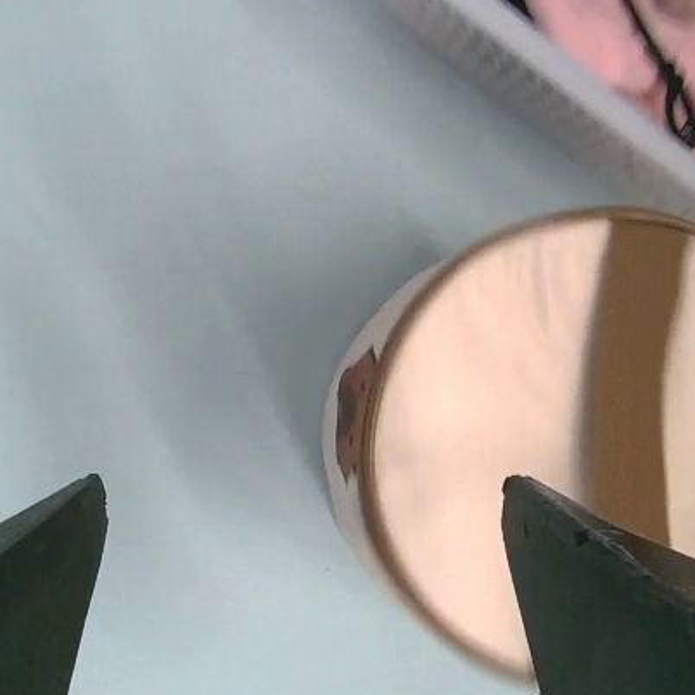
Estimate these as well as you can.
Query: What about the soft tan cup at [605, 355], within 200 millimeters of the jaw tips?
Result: yes
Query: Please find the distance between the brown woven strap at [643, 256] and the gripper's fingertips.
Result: 148 millimeters
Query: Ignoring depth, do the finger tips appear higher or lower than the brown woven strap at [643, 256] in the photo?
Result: lower
